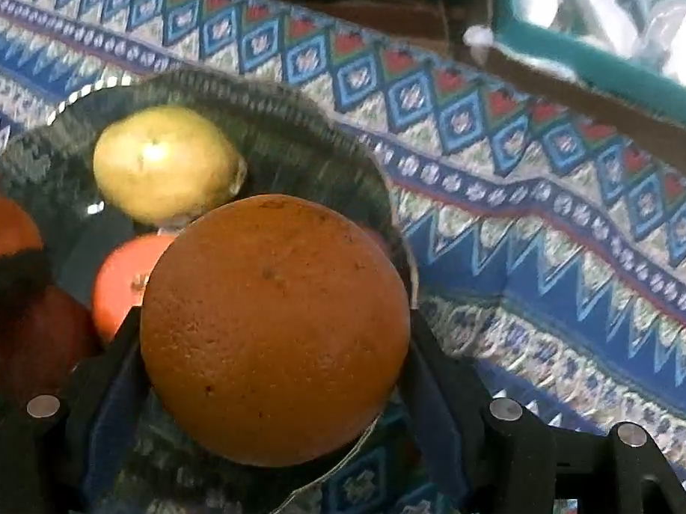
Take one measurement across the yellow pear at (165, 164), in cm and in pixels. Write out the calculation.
Actual size ≈ 7.3 cm
Endpoints: (103, 198), (224, 133)
Size in the image = √((224 − 103)² + (198 − 133)²) = 137 px
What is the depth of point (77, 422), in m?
0.071
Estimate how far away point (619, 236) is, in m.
0.203
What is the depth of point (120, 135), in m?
0.226
